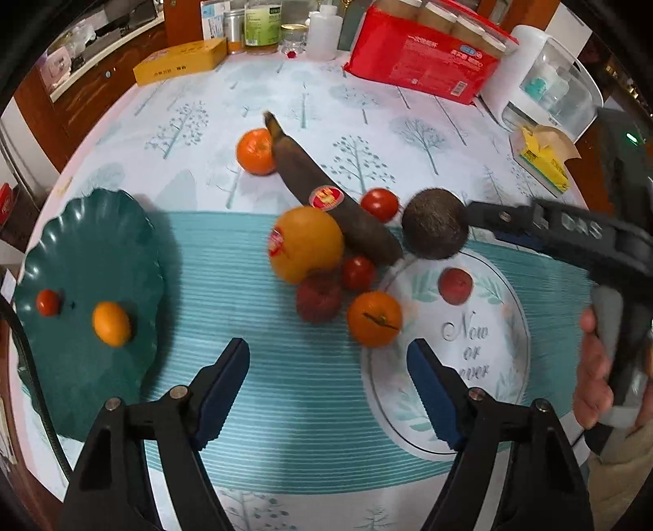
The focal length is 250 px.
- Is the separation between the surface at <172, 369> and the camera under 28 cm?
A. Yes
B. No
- A
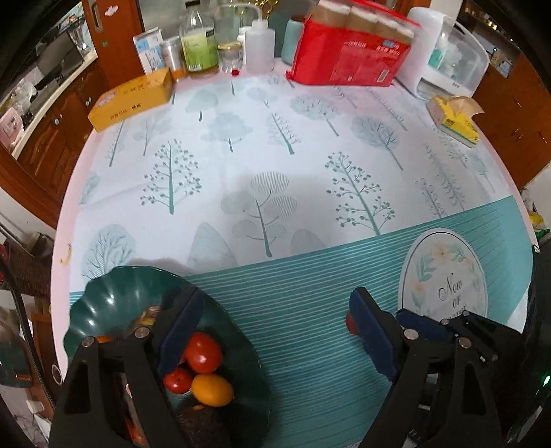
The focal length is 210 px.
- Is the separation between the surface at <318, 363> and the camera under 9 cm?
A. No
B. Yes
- A
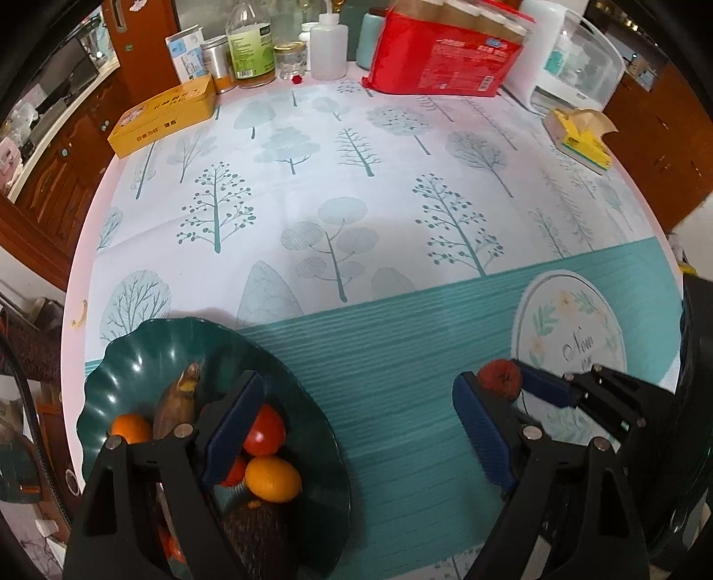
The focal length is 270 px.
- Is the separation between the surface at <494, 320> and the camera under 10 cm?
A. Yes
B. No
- B
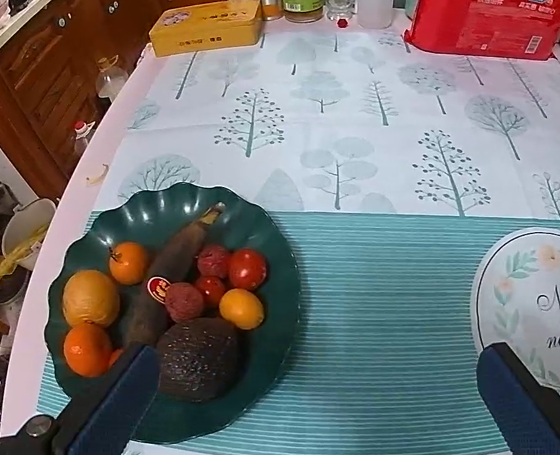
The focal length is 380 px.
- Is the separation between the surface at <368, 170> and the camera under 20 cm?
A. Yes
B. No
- B
